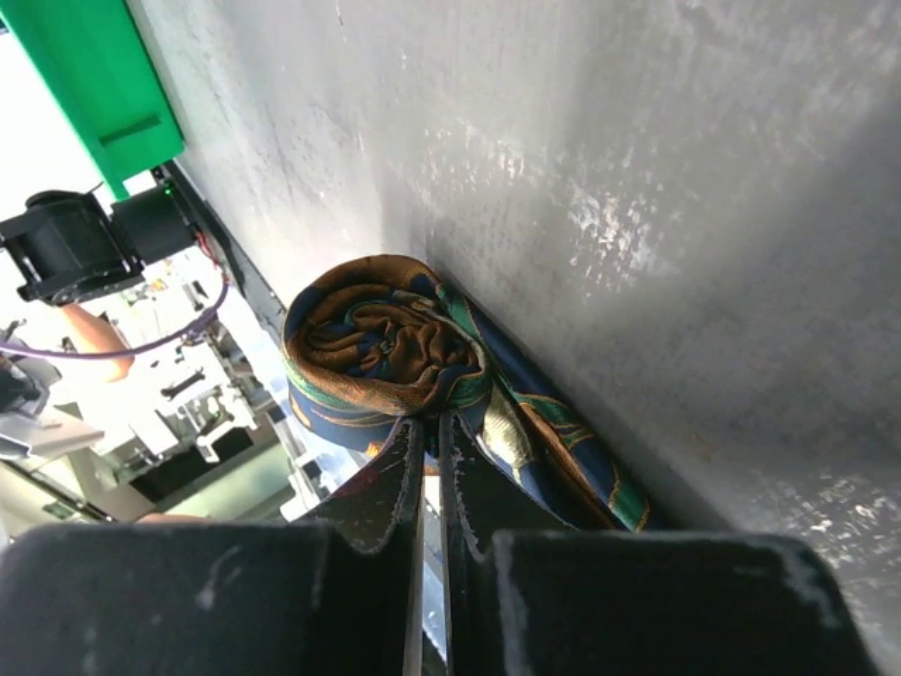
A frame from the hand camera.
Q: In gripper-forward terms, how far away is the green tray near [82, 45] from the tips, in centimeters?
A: I'd say 26.1 cm.
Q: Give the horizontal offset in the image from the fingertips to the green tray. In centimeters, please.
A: It's 21.2 cm left.
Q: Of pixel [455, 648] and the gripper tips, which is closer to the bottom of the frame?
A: Pixel [455, 648] is closer to the bottom edge than the gripper tips.
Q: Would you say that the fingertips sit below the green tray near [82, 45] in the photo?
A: Yes.
